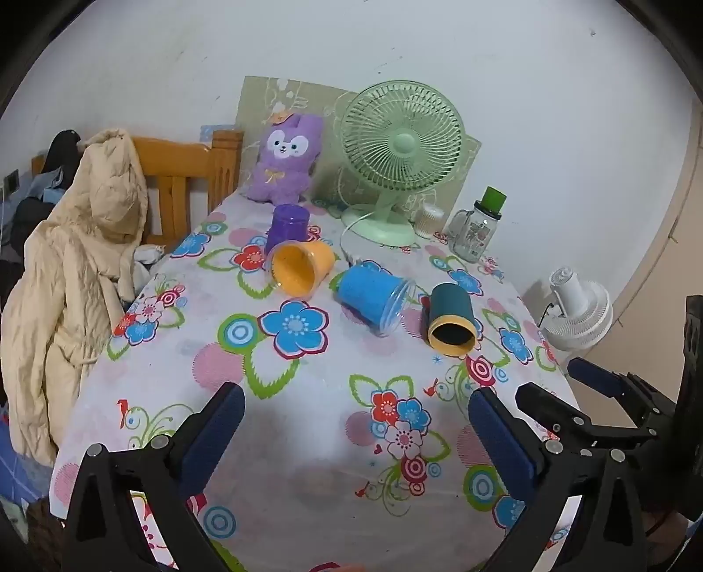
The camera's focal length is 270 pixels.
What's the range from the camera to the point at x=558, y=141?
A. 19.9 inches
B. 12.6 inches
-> A. 19.9 inches
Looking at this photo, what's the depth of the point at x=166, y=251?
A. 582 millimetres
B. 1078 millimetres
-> A. 582 millimetres
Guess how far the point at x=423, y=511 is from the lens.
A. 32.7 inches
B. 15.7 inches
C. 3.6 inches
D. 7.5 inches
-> D. 7.5 inches
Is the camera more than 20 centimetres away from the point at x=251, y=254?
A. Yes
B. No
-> A. Yes
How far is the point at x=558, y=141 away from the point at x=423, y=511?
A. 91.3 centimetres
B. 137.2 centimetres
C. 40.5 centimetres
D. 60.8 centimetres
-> A. 91.3 centimetres
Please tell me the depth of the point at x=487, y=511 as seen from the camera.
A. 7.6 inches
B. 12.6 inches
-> A. 7.6 inches
